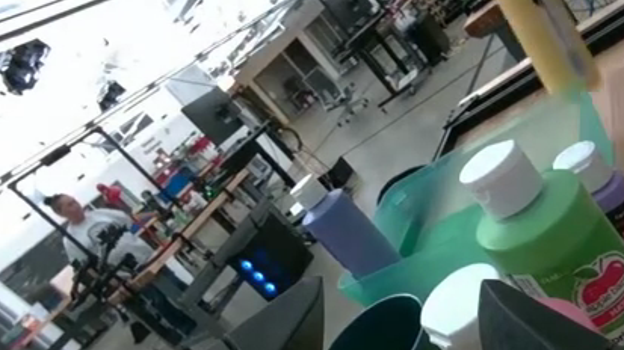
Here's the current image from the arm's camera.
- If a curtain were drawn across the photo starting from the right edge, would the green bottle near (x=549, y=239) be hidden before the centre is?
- Yes
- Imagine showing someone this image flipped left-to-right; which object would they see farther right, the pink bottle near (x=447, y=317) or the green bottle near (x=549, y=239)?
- The pink bottle
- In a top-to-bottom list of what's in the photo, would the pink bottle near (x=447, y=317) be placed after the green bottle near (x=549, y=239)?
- Yes
